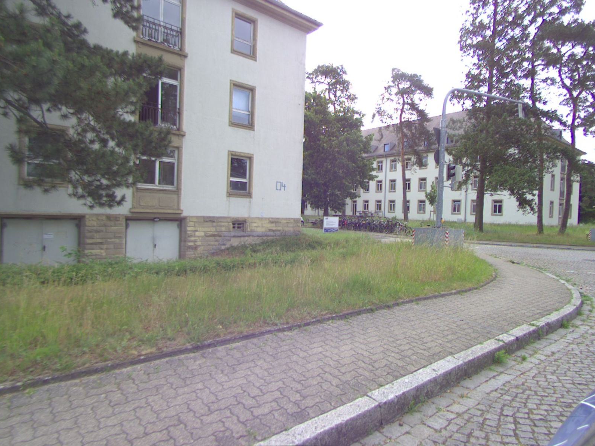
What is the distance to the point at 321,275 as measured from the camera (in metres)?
6.98

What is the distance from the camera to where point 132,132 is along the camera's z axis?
10.4 metres

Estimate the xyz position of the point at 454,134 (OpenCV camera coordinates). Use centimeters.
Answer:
(1318, -715, 3094)

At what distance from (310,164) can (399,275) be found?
90.1 ft

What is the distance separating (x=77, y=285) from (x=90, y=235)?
10.6 metres

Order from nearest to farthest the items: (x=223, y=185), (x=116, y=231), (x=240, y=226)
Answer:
(x=116, y=231) < (x=223, y=185) < (x=240, y=226)

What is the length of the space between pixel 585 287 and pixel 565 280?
43 cm

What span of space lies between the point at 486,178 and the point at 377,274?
27.4 meters

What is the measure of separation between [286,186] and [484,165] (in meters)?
15.3

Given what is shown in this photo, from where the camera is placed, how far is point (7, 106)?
19.4 ft

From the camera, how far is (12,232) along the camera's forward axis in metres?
13.5

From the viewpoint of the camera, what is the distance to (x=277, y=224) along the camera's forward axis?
20.6m

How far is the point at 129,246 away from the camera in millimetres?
16081

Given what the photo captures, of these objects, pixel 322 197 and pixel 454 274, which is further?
pixel 322 197

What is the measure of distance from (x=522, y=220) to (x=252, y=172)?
43.5 meters

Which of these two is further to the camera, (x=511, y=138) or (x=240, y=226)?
(x=511, y=138)

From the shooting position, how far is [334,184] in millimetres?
35660

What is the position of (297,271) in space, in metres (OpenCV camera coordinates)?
(0.00, 0.82, 6.48)

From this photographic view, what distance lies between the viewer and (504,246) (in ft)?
62.2

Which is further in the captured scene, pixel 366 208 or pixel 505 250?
pixel 366 208

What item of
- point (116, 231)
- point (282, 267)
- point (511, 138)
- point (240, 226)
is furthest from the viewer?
point (511, 138)

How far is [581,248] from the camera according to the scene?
1981 centimetres

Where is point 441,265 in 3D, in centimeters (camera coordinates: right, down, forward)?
(306, 87, 791)
